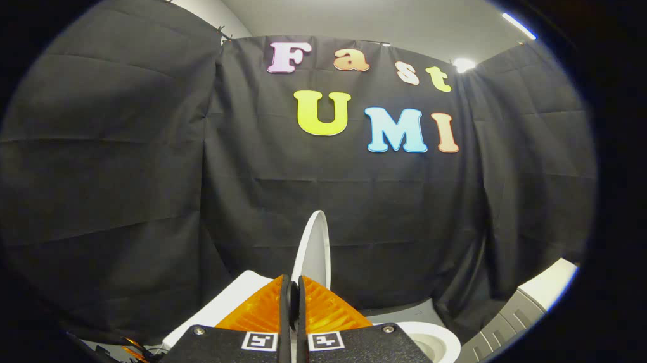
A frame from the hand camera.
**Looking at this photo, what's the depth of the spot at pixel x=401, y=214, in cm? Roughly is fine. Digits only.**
116

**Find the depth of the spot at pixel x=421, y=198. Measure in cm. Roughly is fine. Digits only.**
117

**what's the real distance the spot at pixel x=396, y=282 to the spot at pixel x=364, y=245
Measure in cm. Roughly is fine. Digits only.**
40

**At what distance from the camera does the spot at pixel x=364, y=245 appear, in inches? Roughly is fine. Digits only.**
44

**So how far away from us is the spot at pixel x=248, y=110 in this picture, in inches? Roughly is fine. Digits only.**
41

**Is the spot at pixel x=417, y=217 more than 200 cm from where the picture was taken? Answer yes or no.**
No

